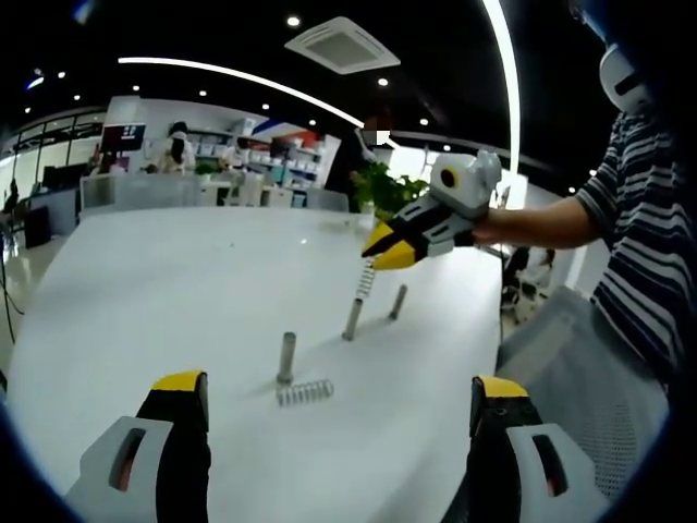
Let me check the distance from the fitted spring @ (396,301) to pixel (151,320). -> It's about 0.361 metres.
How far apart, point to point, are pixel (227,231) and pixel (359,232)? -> Roughly 0.587 metres.
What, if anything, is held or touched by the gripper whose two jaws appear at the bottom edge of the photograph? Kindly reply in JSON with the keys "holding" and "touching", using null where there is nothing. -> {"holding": null, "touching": null}
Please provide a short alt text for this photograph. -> A hand-held gripper with yellow tips works above a white table on which small metal parts are placed.
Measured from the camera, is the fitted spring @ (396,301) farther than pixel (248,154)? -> no
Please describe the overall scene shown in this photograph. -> The photograph shows a white table in an office-like room with a dark ceiling, strip lighting and a green plant. A person in a striped shirt, standing to the right, extends a grey and black gripper with yellow tips over the table, where upright metal pins and coiled springs can be seen. Other people and shelves are visible in the background.
